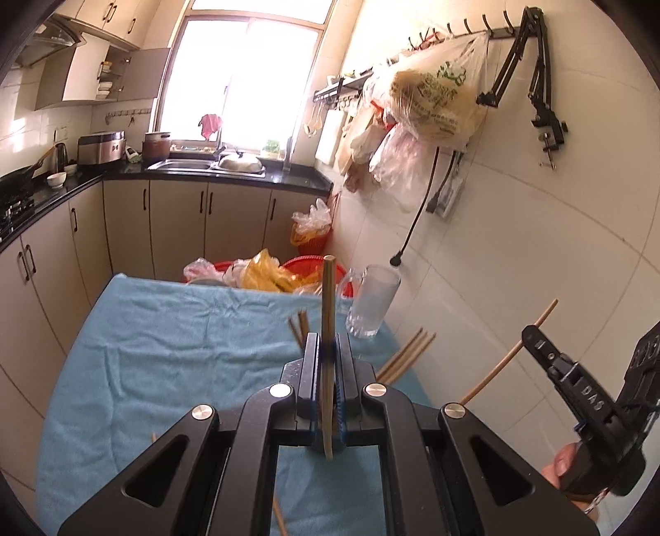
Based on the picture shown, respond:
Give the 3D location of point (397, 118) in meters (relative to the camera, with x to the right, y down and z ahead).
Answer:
(0.174, -0.388, 0.528)

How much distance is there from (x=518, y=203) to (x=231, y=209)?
1.360m

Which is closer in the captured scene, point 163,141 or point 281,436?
point 281,436

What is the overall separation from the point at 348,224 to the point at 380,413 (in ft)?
3.746

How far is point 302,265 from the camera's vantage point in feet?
3.431

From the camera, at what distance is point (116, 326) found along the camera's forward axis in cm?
36.7

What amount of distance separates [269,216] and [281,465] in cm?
133.8

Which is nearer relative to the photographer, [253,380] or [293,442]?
[293,442]

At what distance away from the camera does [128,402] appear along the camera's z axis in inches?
10.42

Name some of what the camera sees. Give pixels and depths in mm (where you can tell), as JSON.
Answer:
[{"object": "glass mug", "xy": [373, 303]}, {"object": "upright wooden chopstick", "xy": [329, 297]}, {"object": "blue cloth", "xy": [165, 351], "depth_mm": 377}, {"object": "slanted chopstick", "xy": [505, 361]}]

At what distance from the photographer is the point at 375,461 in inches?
12.28

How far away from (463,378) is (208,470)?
594 mm

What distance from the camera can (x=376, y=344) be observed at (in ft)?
1.822

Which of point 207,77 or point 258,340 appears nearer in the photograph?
point 258,340

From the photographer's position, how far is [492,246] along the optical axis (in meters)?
0.459

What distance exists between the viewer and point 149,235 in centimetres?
127.0

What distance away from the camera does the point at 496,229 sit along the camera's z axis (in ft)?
1.471

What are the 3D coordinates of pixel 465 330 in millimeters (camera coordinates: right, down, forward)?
(316, 130, 513)
